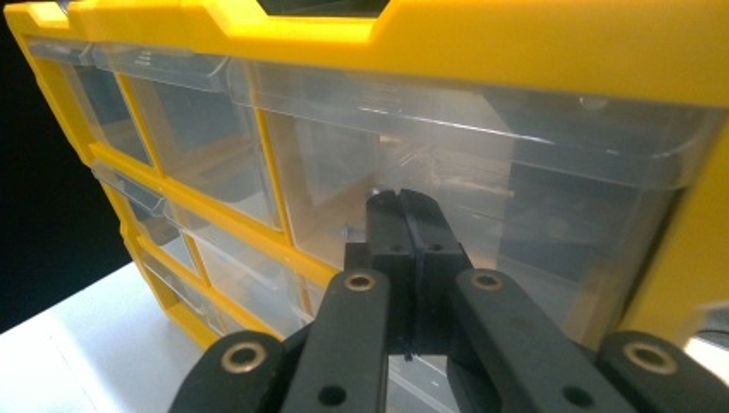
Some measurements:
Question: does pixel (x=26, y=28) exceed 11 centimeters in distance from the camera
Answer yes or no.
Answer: yes

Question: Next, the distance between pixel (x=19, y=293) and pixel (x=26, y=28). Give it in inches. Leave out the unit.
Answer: 29.3

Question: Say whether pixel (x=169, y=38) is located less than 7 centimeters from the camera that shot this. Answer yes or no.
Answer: no

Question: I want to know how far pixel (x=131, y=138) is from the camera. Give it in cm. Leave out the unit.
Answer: 25.4

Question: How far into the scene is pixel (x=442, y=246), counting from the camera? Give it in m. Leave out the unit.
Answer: 0.082

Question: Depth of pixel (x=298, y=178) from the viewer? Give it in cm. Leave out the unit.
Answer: 13.8

